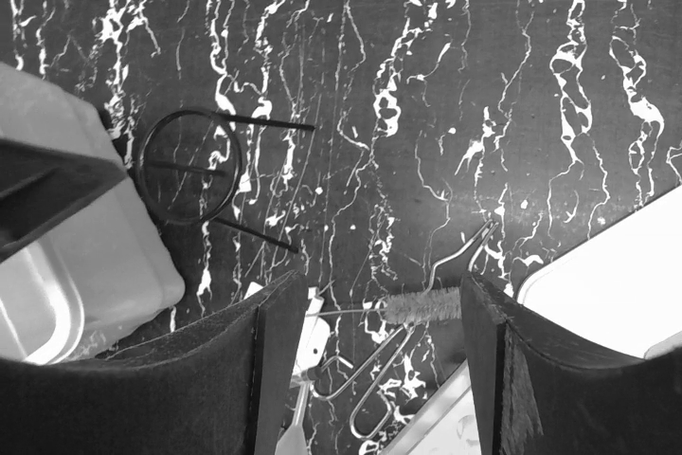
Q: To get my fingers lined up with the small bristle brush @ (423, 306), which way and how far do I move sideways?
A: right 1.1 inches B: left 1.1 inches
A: A
